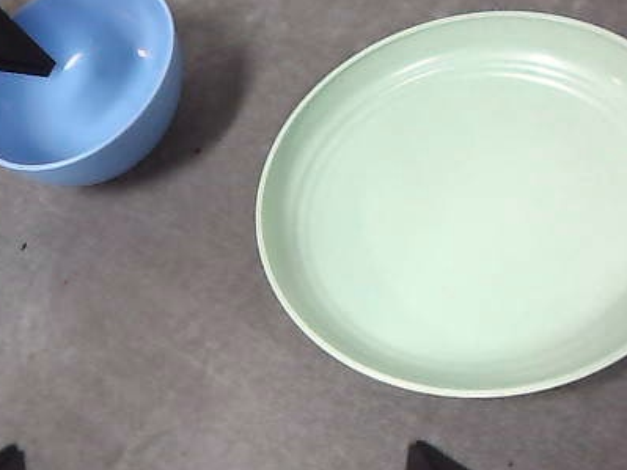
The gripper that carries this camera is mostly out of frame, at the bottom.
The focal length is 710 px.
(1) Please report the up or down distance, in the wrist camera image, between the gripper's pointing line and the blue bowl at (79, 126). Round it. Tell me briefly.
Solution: Nudge it 1 cm up.
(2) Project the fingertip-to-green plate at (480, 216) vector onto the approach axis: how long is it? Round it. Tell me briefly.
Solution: Close to 23 cm.
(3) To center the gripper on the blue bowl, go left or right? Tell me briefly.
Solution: Confirmed: left.
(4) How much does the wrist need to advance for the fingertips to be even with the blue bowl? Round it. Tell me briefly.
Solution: Around 35 cm to go.
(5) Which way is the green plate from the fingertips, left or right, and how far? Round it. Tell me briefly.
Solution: It's 13 cm right.
